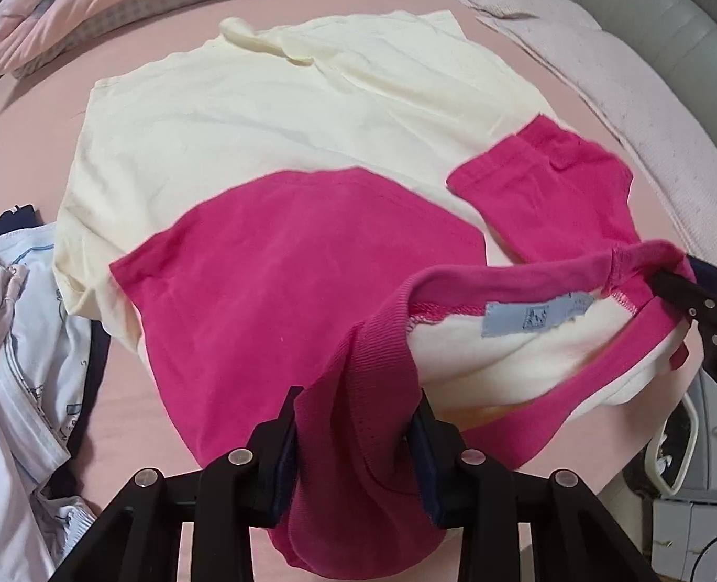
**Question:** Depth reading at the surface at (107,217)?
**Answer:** 0.193 m

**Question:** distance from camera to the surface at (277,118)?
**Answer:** 0.239 m

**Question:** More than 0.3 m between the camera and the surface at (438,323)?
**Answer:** nope

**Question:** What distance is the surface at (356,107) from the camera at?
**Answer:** 0.245 m

